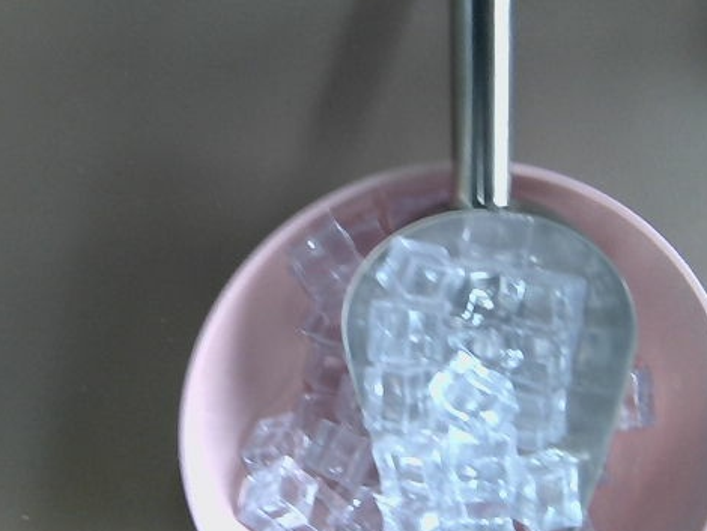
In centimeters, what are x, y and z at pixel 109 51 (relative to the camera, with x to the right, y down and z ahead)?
(-11.7, -10.2, 33.0)

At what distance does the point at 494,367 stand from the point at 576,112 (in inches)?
5.83

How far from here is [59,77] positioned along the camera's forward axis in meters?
0.33

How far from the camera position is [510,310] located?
0.848 ft

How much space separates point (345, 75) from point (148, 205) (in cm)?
11.4

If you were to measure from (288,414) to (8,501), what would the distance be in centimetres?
16.1

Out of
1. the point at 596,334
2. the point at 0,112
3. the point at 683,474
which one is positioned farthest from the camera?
the point at 0,112

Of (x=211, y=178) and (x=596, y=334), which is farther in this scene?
(x=211, y=178)

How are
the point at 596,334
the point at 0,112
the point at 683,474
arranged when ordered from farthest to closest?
the point at 0,112 > the point at 683,474 > the point at 596,334

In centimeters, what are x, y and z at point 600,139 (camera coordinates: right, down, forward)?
(11.9, -6.1, 34.1)

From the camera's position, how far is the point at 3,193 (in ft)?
1.09

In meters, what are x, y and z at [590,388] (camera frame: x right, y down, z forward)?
(0.087, 0.045, 0.257)

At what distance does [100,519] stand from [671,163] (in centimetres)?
33.6

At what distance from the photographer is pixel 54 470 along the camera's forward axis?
34.7 centimetres

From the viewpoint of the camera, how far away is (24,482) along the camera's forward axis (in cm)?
34.7

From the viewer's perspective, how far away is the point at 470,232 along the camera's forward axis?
243 mm

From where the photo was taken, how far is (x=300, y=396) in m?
0.33

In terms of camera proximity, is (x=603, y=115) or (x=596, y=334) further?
(x=603, y=115)

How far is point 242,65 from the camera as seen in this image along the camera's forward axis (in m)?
0.33

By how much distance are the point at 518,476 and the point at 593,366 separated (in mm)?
49

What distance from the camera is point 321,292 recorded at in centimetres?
28.8

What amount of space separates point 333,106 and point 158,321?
136mm

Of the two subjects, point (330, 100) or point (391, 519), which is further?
point (330, 100)
